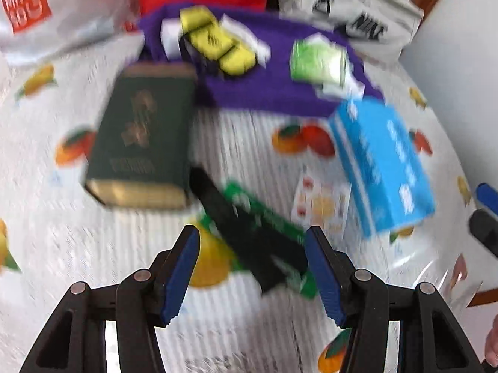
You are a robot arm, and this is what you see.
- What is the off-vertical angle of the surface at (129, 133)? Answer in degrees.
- 89 deg
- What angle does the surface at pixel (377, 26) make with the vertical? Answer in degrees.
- 20 deg
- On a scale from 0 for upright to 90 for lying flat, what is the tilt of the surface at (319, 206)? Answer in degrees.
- 90 deg
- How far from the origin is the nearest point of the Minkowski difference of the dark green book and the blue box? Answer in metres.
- 0.164 m
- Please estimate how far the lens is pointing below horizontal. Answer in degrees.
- 64 deg
